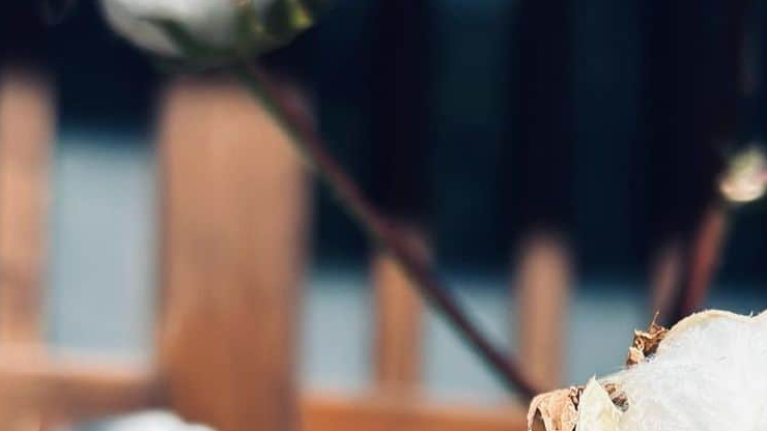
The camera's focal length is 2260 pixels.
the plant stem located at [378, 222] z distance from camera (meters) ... 0.351
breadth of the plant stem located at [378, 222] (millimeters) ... 4
